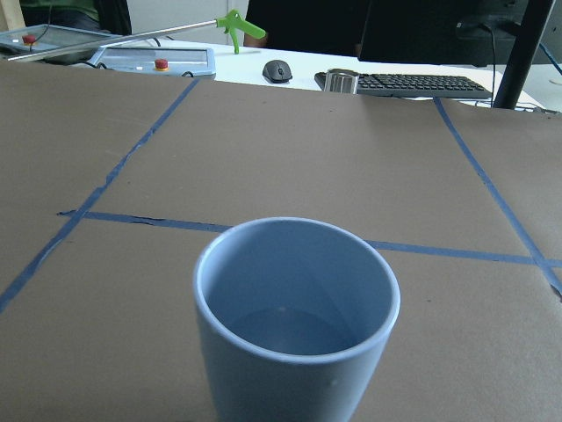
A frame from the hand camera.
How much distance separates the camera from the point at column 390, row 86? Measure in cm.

The camera is 100.0 centimetres from the point at column 390, row 86.

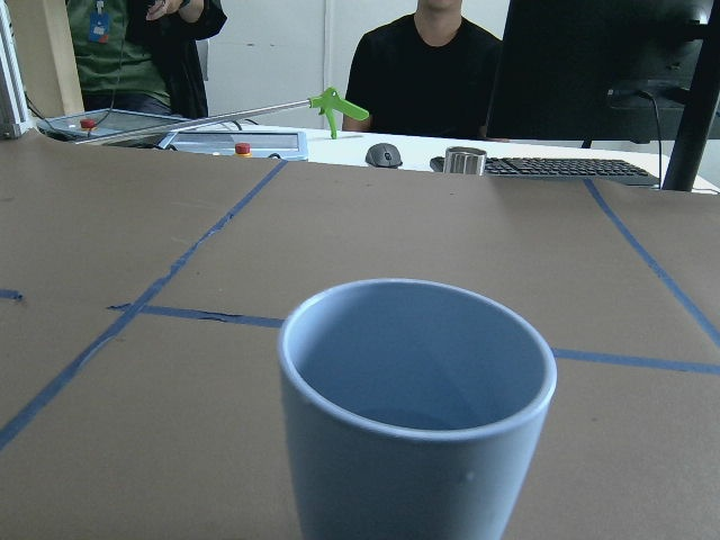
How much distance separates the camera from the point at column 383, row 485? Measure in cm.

The camera is 12.4 centimetres from the point at column 383, row 485.

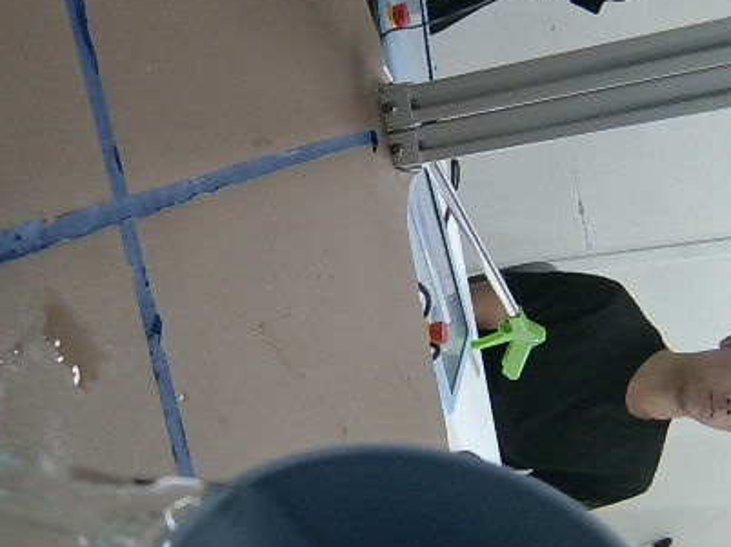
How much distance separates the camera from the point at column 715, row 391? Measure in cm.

The camera is 153.1 centimetres from the point at column 715, row 391.

